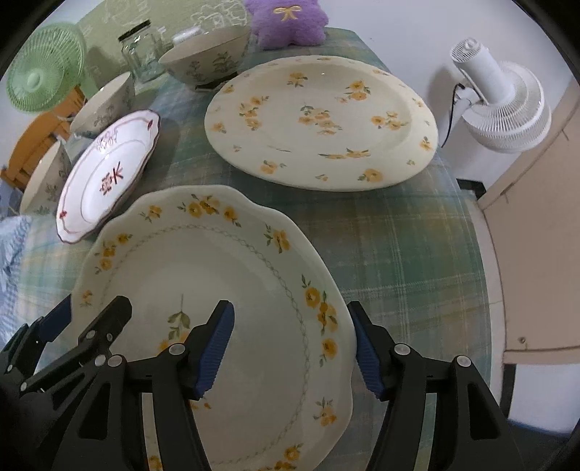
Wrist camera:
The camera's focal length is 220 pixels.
Please compute the straight-line distance between the spot at pixel (x=395, y=111) and the spot at pixel (x=233, y=138).
(A) 431 mm
(B) 151 mm
(C) 255 mm
Answer: B
Please compute the straight-line distance between the spot at pixel (x=364, y=128) and the spot at pixel (x=230, y=300).
(A) 179 mm
(B) 110 mm
Answer: A
Please compute the straight-line distance between the spot at pixel (x=125, y=271) and the spot at pixel (x=195, y=260).
(A) 54 mm
(B) 105 mm
Answer: A
What's the z-distance of the spot at pixel (x=364, y=128) from the camera?
(A) 174 mm
(B) 107 mm
Answer: A
